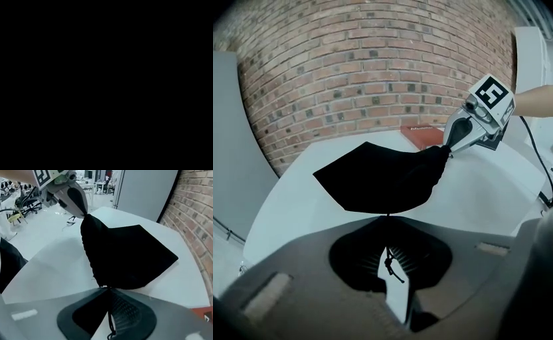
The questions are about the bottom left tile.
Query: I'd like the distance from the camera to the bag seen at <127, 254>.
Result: about 9.2 inches
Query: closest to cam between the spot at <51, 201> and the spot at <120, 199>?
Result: the spot at <51, 201>
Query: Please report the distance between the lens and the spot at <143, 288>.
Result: about 6.9 inches
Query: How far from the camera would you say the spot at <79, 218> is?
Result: about 8.6 inches
